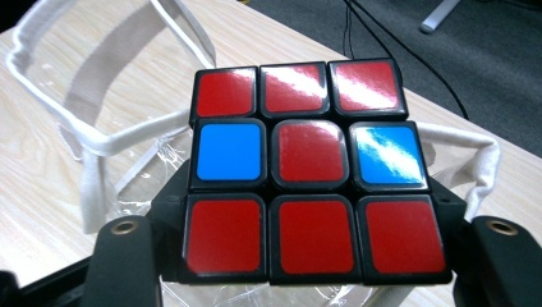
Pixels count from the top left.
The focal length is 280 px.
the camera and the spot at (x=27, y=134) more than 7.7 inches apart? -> Yes.
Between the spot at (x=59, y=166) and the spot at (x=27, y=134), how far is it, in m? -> Approximately 0.064 meters.
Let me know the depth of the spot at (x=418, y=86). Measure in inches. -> Approximately 48.6 inches.
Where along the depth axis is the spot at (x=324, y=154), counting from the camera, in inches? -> Approximately 3.0 inches.
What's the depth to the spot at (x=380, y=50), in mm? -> Approximately 1347 millimeters.
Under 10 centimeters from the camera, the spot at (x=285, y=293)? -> No.
